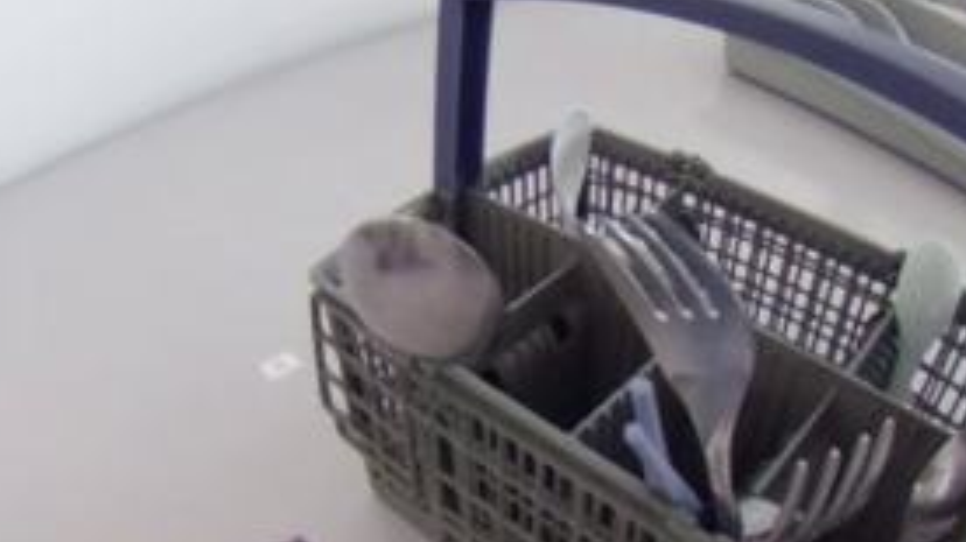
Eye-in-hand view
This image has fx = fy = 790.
Query: The blue handle would vanish from the frame earliest under a pan in which direction, left or right?
Result: left
Query: To reach the blue handle from the image centre, should the gripper move towards or away from the image's left edge?
Result: away from
